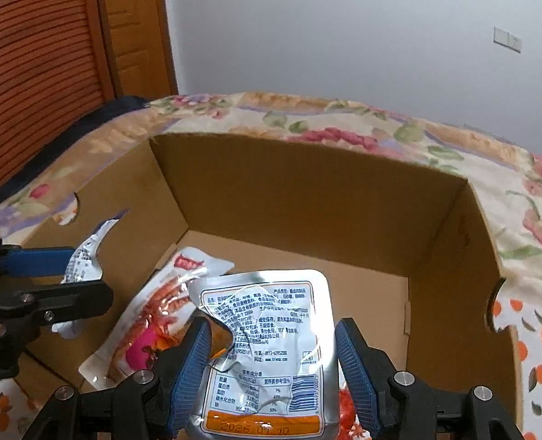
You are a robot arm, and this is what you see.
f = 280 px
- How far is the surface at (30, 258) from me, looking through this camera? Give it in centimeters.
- 12.8 cm.
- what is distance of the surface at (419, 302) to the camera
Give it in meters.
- 0.218 m.
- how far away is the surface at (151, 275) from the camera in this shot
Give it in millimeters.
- 281 mm.
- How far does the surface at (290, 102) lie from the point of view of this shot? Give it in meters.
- 0.783 m.
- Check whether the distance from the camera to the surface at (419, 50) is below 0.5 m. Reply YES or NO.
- NO.
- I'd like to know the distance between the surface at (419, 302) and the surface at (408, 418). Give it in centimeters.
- 19.4 cm.
